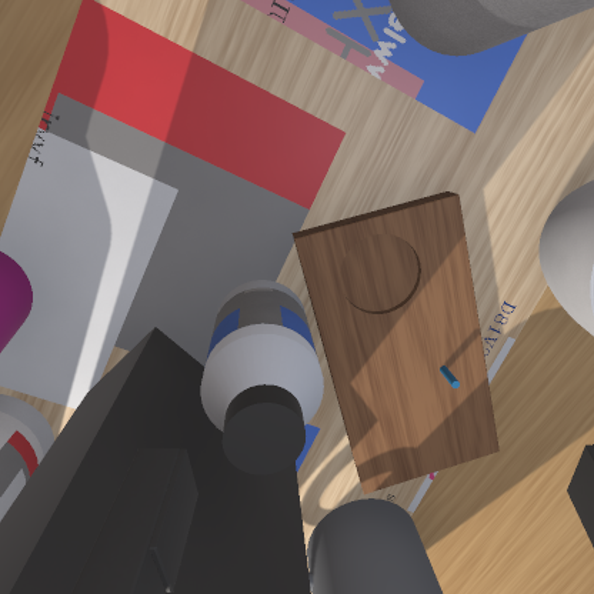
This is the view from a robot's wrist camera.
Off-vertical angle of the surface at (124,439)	0°
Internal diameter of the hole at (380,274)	4.7 cm
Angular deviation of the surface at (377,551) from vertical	0°
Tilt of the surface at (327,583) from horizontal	90°
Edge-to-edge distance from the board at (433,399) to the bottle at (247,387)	0.5 cm
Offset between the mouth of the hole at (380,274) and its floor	0.5 cm
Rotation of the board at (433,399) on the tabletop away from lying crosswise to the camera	75°
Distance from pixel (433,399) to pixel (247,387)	15.1 cm
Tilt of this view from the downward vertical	19°
